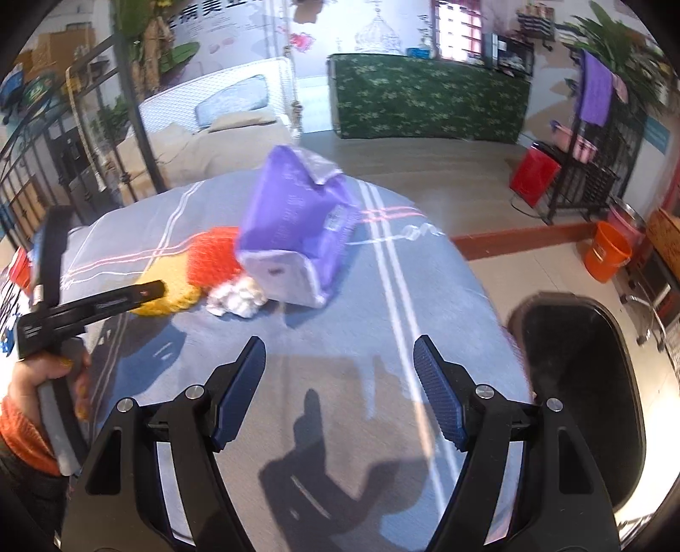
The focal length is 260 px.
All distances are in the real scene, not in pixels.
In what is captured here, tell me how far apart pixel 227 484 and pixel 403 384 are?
0.443 ft

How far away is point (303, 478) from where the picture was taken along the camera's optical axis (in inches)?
4.70

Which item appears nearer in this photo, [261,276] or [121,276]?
[261,276]

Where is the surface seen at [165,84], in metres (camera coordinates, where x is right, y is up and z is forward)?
(-1.483, 1.612, 1.367)

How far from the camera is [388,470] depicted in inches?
4.73

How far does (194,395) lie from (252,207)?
153 mm

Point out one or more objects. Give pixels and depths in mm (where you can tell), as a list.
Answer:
- tissue (238,297): 222 mm
- black trash bin (582,382)
- red bin (534,174): 1111 mm
- orange bucket (606,251)
- purple bag (293,229): 210 mm
- green-covered counter (429,98): 1650 mm

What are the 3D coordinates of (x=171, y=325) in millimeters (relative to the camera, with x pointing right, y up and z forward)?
(-168, -49, 216)

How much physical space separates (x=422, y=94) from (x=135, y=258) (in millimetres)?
2151

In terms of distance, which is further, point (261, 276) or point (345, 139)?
point (345, 139)

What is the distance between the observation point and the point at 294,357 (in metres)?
0.191

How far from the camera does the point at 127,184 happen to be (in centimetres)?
60.5

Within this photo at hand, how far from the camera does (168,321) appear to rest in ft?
0.719

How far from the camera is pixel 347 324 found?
21.0 centimetres

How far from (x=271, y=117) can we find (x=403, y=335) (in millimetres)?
1434

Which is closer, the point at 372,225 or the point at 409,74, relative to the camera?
the point at 372,225

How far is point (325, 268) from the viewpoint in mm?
228

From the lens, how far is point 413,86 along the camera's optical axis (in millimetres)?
1582
